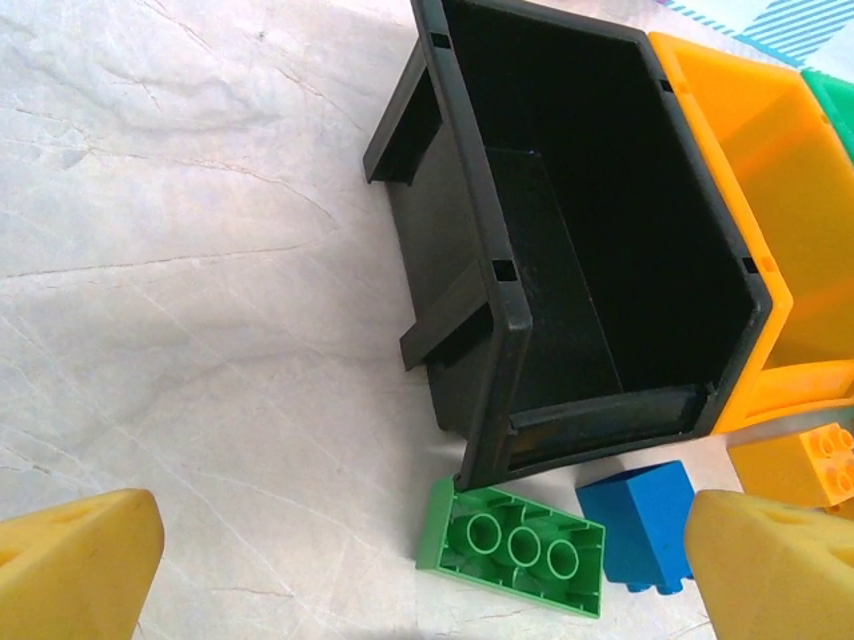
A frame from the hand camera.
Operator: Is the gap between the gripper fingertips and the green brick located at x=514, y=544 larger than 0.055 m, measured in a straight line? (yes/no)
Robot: yes
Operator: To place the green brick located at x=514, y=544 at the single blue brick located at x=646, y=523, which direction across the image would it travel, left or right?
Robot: right
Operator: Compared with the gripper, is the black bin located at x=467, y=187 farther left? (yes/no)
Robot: no
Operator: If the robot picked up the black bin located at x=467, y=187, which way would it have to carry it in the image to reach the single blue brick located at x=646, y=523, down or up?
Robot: down
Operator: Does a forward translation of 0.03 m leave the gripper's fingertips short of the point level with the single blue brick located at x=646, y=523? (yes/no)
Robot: yes
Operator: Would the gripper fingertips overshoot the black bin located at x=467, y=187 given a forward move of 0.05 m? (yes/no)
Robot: no
